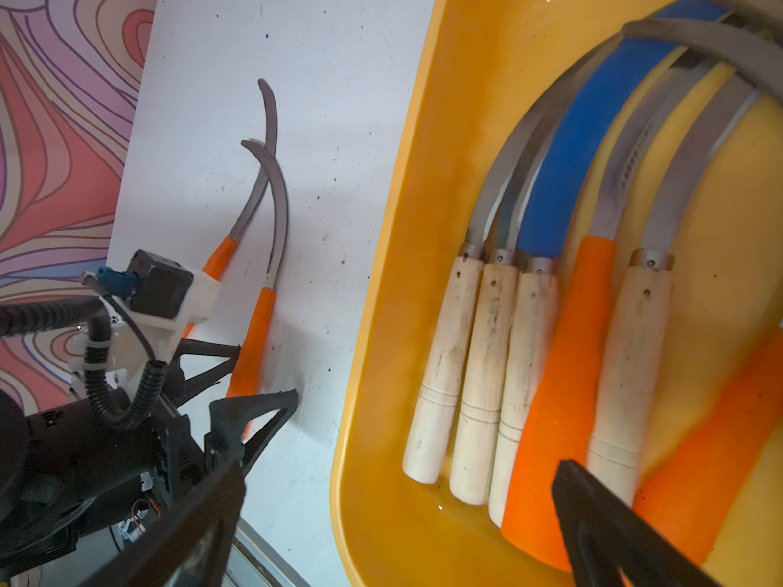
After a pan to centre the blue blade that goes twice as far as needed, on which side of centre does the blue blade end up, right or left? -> left
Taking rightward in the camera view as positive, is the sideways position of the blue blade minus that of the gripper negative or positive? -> positive
